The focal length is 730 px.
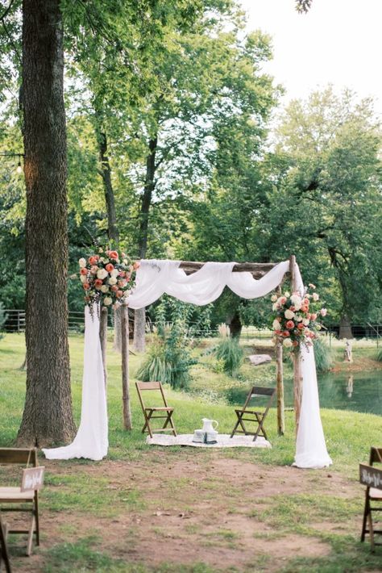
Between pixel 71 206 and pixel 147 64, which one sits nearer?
pixel 147 64

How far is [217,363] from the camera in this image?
2242cm

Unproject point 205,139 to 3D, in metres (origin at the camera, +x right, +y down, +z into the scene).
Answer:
(0.47, -4.88, 24.08)

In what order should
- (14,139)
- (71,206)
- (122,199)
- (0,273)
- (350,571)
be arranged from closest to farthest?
(350,571), (14,139), (71,206), (122,199), (0,273)

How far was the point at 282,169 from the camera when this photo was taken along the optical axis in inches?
1074

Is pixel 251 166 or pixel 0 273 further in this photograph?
pixel 0 273

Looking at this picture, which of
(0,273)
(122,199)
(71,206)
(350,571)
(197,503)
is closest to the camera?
(350,571)

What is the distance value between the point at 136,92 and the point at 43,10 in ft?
7.66

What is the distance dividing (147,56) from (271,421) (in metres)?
7.45

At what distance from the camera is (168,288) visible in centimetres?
1223

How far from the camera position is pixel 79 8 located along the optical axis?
983 cm

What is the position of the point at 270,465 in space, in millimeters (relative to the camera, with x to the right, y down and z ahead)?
(1105, 2485, 10102)

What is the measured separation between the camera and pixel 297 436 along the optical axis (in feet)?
33.8

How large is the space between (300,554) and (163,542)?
1.20 metres

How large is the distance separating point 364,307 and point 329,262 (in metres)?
2.28

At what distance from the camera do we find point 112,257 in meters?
10.8

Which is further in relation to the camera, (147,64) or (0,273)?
(0,273)

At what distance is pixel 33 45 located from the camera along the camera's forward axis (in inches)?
406

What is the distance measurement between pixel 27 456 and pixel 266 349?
21947mm

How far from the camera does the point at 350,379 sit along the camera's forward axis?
24625 mm

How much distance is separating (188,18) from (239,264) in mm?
3975

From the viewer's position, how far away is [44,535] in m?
6.47

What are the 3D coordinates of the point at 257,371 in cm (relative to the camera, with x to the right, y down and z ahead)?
(219, 280, 2392)
